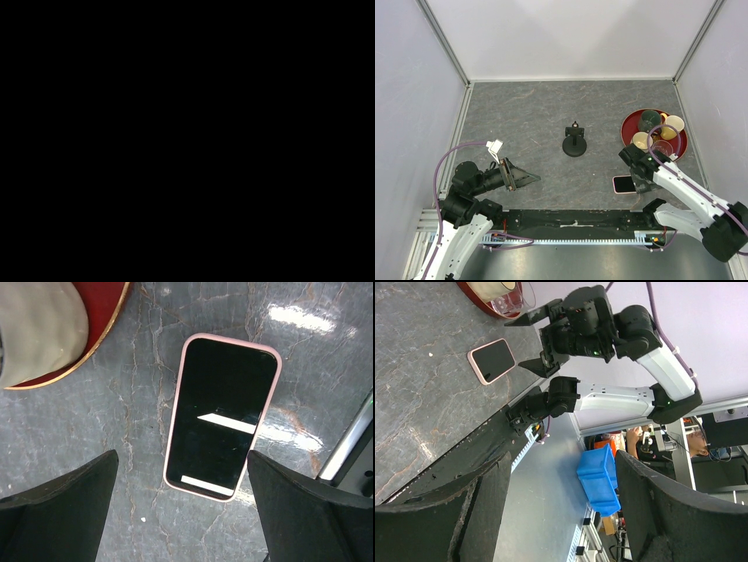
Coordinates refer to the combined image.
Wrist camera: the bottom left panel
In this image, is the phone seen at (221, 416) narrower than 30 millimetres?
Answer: no
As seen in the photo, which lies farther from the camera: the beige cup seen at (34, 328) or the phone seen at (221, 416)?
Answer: phone
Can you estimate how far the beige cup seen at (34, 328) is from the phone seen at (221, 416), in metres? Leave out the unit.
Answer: 0.144
